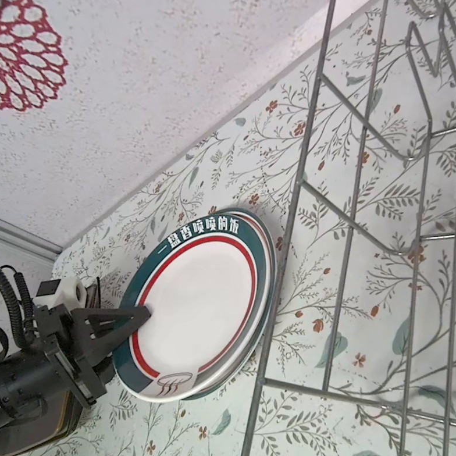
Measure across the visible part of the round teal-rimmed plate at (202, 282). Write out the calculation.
Actual size: about 19.8 cm
Opposite edges: (160, 401), (226, 212)
Apparent size = sqrt((226 - 160)^2 + (401 - 212)^2) = 200 px
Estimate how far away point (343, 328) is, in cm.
32.0
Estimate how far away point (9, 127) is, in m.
0.624
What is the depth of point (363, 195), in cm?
35.3
